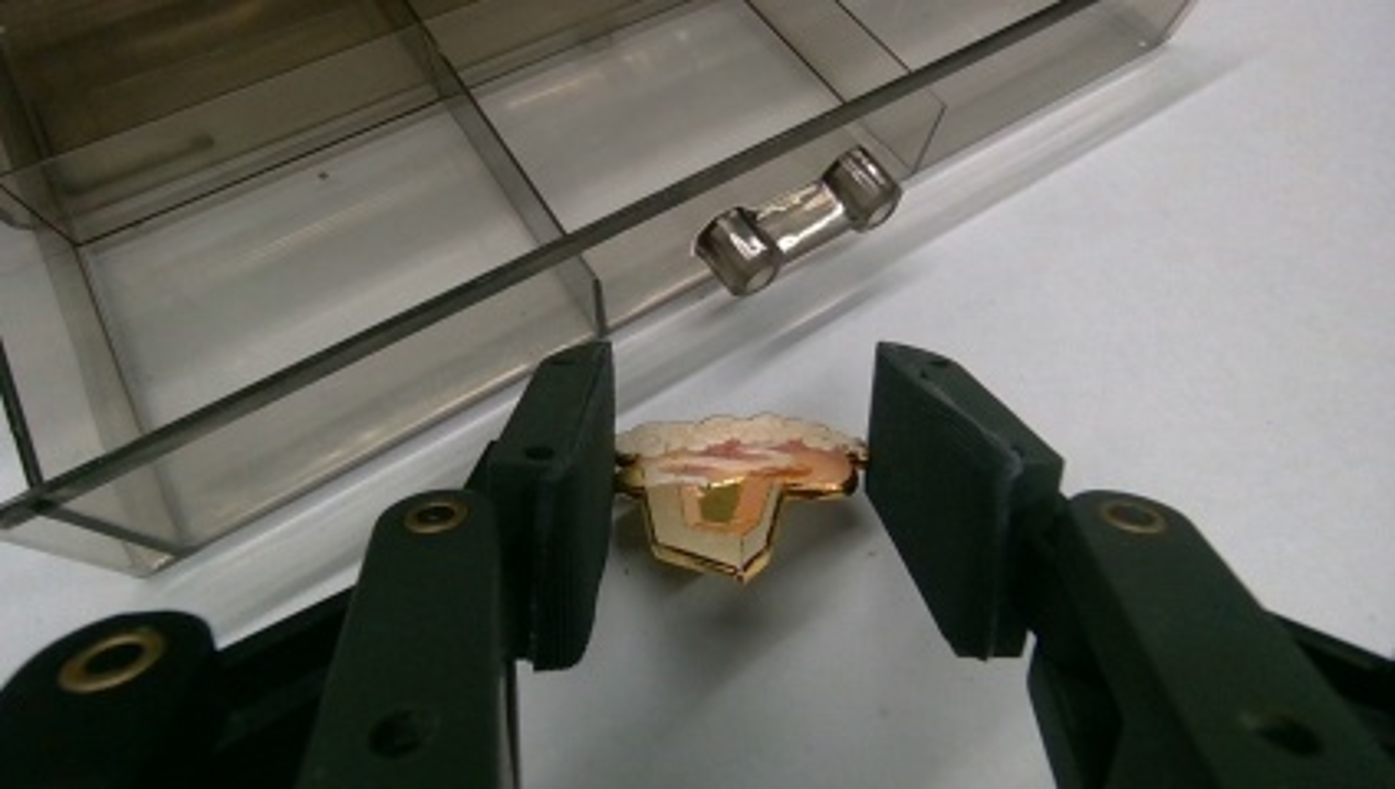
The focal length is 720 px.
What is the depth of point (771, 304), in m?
0.13
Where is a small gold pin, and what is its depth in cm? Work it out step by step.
Location: (709, 471)
Edge pixels: (641, 505), (851, 492)
Apparent span = sqrt((851 - 641)^2 + (505 - 492)^2) = 210 px
Real span: about 2.7 cm
Depth = focal length * real span / apparent span = 720 * 2.7 / 210 = 9.3 cm
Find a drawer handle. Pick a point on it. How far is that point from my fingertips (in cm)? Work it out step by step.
Where the fingertips would meet: at (761, 407), depth: about 11.2 cm
Drawer handle: at (751, 238), depth: about 11.3 cm
Forward = object depth - fingertip depth = 11.3 - 11.2 = 0.1 cm
Right of the fingertips: about -0.1 cm
Down from the fingertips: about -2.7 cm
Straight-line distance = sqrt(forward^2 + right^2 + down^2) = sqrt(0.1^2 + (-0.1)^2 + (-2.7)^2) = 2.7 cm
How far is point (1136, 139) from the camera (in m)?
0.15
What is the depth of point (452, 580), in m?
0.06
